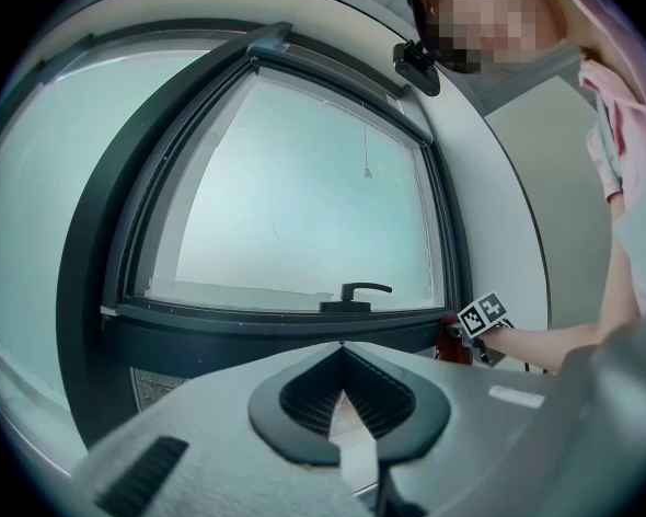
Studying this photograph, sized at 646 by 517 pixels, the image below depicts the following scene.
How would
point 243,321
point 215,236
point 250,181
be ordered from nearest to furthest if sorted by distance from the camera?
point 243,321 < point 215,236 < point 250,181

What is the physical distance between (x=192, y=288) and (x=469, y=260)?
777 mm

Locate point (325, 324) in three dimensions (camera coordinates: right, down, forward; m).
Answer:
(0.003, 0.108, 0.259)

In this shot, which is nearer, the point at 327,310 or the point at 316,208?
the point at 327,310

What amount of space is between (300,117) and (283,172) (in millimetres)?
245

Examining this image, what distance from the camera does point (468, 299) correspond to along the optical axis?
0.42 meters

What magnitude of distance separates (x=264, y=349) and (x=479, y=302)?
0.41 metres

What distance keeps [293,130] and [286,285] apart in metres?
0.43

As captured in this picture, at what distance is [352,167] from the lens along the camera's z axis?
0.47 meters

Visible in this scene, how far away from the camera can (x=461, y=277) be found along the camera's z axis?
45.1 centimetres

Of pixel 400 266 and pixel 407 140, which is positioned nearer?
pixel 400 266

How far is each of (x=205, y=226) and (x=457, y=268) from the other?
0.71m

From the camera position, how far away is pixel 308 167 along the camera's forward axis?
40.7cm

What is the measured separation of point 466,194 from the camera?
0.49 m

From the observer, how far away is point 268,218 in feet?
1.12

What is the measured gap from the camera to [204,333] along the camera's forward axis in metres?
0.20

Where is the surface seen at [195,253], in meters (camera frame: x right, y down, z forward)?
(-0.238, -0.010, 0.272)

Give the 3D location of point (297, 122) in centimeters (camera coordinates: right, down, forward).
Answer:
(-8.6, -41.6, 42.7)

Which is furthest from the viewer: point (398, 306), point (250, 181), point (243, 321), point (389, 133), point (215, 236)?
point (389, 133)

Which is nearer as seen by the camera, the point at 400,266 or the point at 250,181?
the point at 250,181

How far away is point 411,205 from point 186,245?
677mm

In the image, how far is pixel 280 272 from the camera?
1.077 ft

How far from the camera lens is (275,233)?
1.116 feet
